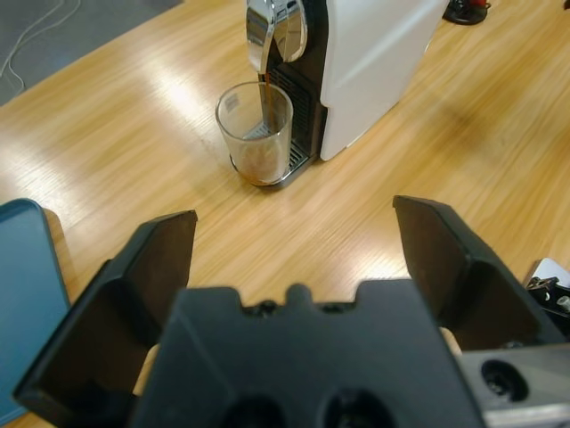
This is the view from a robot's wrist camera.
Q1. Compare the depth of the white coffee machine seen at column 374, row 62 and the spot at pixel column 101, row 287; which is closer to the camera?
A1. The spot at pixel column 101, row 287

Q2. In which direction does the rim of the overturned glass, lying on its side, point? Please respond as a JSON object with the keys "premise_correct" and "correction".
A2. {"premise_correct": false, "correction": "The glass is not lying on its side; it is standing upright."}

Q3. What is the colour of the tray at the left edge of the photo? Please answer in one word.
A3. Blue

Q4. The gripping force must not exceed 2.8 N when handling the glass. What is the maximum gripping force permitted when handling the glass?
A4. The maximum permitted gripping force is 2.8 N.

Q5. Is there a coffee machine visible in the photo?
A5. Yes, there is one.

